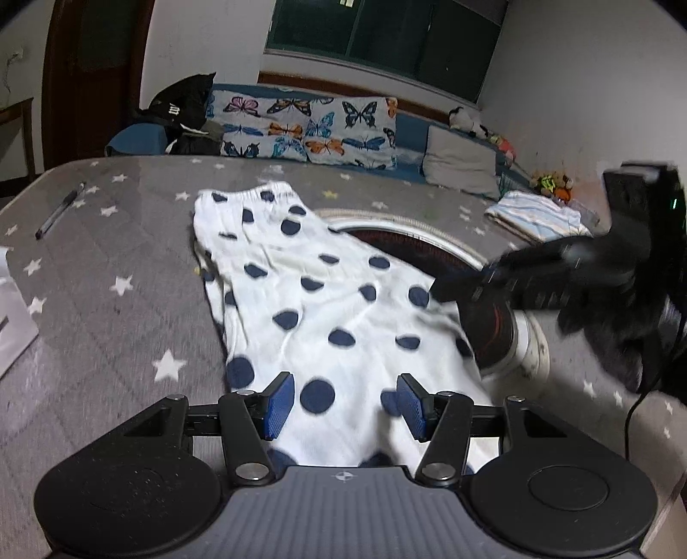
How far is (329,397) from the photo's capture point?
183 millimetres

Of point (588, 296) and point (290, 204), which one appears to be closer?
point (588, 296)

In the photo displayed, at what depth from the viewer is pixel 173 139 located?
4.127ft

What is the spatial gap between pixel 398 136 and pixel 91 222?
211.1 cm

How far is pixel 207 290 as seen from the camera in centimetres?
24.3

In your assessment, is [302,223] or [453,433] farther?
[302,223]

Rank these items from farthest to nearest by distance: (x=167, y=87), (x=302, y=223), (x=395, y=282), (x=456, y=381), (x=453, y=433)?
1. (x=167, y=87)
2. (x=302, y=223)
3. (x=395, y=282)
4. (x=456, y=381)
5. (x=453, y=433)

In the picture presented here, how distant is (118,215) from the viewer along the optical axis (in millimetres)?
298

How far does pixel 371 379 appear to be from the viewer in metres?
0.201

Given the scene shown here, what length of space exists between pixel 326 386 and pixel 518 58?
3.481m

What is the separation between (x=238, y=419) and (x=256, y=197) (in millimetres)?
317

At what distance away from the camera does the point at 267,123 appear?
1.633 meters

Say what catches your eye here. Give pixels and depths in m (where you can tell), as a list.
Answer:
- pen (60, 210)
- grey star-patterned table (107, 301): 0.205 m
- folded striped cloth (537, 215): 0.572 m

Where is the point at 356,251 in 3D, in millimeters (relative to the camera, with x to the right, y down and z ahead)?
(10, -50, 319)

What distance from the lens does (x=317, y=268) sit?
0.927 ft

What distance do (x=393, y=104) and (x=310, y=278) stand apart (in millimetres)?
2033

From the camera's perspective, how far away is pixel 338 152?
5.900 ft

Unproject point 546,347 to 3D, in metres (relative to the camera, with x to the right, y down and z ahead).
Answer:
(0.219, 0.050, 0.296)
